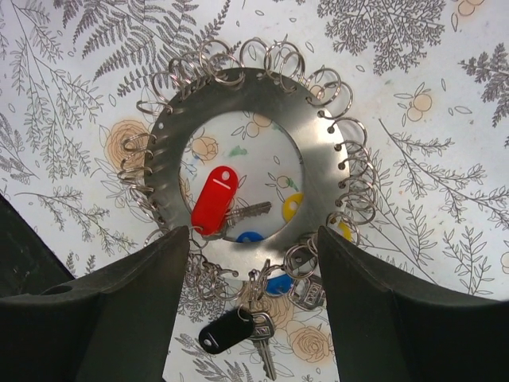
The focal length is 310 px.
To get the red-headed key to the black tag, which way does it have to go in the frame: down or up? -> Down.
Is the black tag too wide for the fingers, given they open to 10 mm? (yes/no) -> Yes.
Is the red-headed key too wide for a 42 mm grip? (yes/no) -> No.
